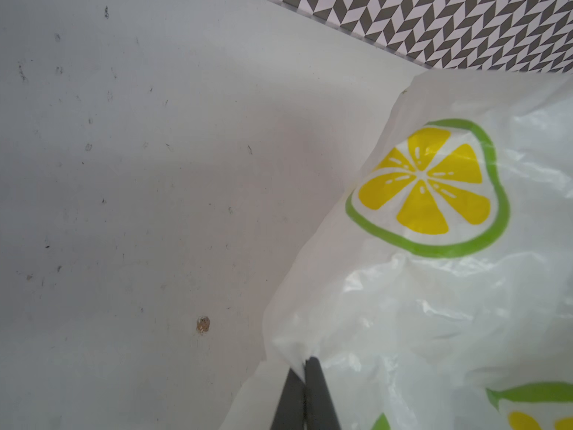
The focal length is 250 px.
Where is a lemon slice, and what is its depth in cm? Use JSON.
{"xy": [430, 200], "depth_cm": 10.0}
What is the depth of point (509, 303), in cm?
10.6
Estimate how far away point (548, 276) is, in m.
0.103
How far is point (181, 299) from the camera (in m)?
0.197
